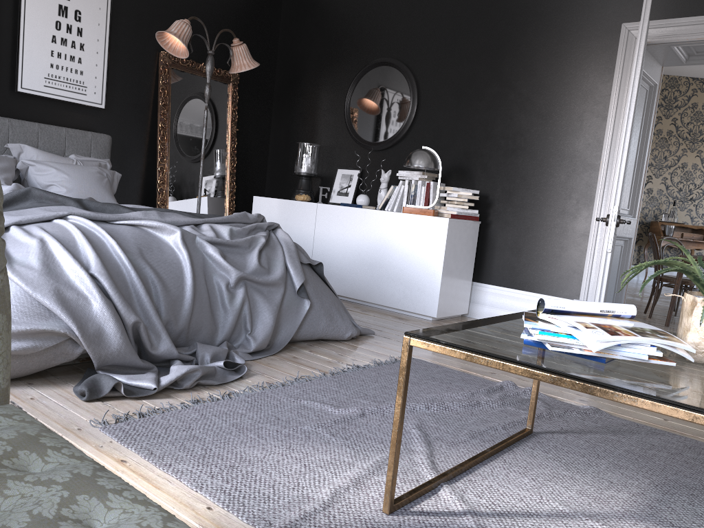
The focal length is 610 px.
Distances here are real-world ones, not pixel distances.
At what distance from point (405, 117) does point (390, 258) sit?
1542 mm

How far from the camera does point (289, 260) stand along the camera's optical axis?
12.6ft

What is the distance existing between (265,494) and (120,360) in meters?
1.20

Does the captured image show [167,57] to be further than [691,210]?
No

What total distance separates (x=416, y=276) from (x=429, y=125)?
160cm

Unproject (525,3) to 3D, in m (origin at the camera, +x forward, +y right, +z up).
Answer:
(5.25, 1.49, 2.35)

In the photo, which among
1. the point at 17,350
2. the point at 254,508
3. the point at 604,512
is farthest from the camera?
the point at 17,350

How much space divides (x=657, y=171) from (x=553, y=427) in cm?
1033

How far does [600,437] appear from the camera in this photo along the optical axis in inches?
107

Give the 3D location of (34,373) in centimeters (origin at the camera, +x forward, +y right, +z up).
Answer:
(276, -144, -44)

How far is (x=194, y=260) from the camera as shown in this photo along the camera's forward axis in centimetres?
336

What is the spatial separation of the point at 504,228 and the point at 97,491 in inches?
192

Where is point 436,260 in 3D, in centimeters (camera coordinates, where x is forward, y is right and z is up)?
(511, 71, 13)

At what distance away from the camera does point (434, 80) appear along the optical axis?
583 cm

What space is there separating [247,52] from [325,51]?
1127 mm

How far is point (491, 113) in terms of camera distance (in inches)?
215

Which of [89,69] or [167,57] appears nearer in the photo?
[89,69]

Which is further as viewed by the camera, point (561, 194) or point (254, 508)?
point (561, 194)

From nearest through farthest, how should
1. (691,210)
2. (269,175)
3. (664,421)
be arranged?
(664,421) → (269,175) → (691,210)

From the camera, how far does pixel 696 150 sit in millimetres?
11413

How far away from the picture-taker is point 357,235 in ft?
18.5

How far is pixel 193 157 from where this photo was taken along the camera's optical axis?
20.8ft

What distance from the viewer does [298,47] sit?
6931 millimetres
